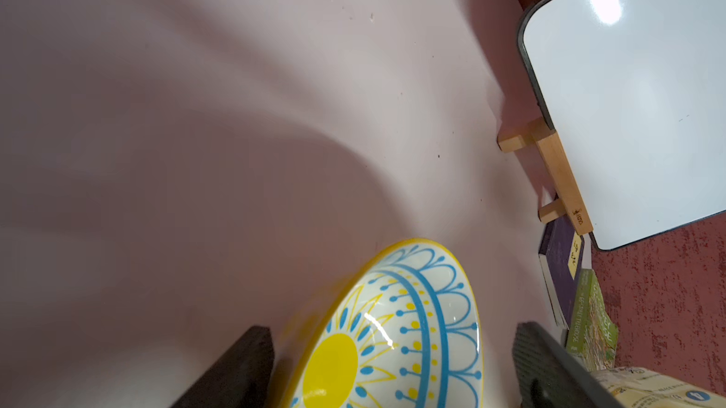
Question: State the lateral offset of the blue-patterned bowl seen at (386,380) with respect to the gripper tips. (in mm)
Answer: Left: 4mm

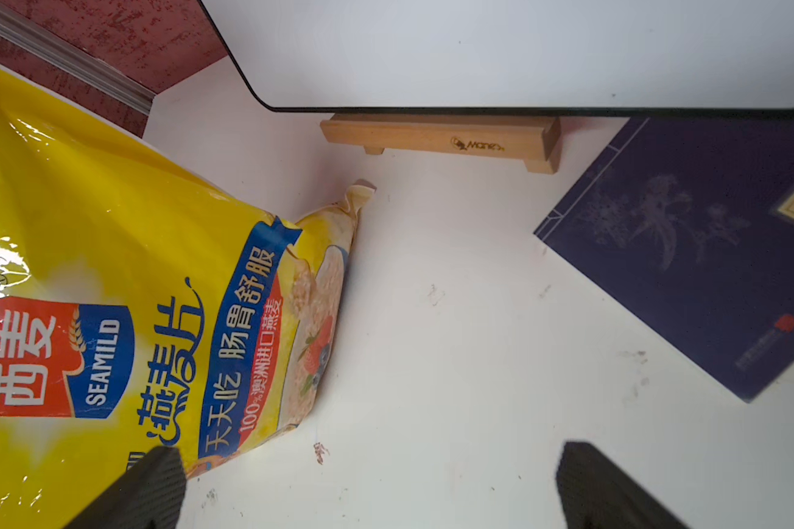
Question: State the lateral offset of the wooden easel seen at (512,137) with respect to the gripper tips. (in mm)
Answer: Right: 86mm

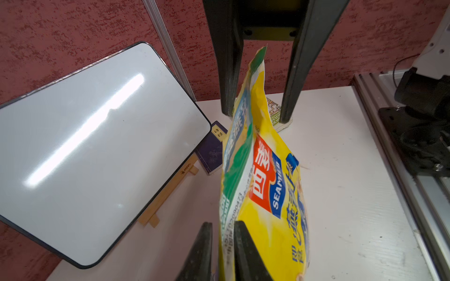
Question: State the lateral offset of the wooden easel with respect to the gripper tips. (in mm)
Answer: Left: 167mm

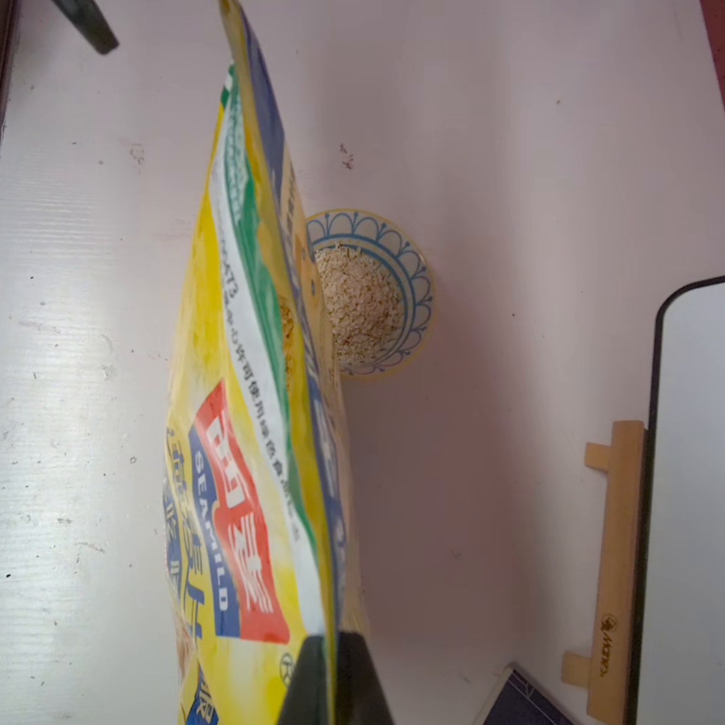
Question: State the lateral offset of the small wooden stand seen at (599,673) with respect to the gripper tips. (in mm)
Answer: Right: 177mm

